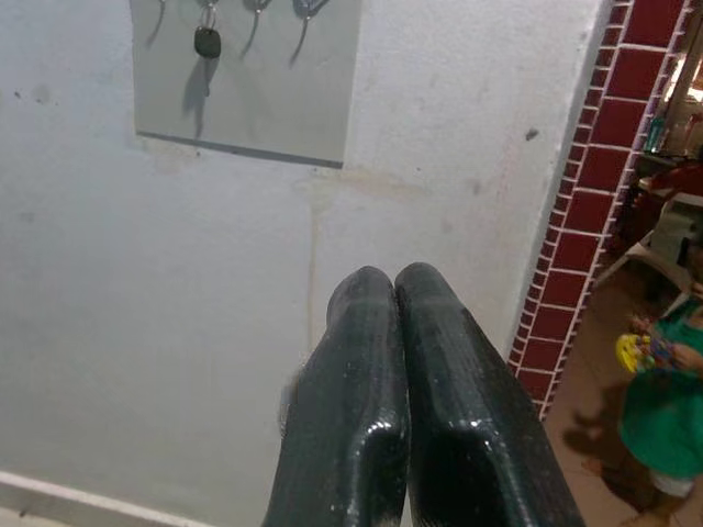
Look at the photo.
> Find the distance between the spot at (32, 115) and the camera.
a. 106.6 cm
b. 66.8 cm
b
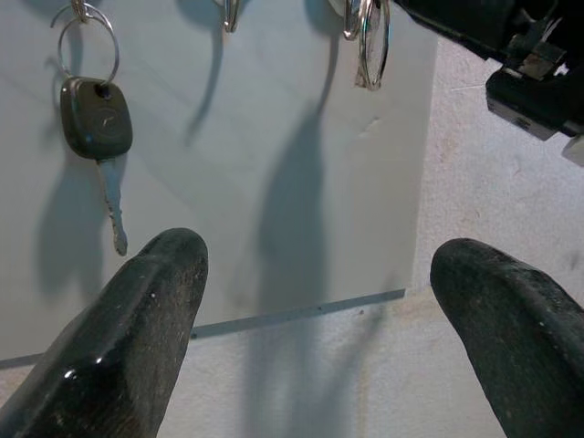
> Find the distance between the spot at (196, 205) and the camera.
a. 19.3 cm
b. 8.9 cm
a
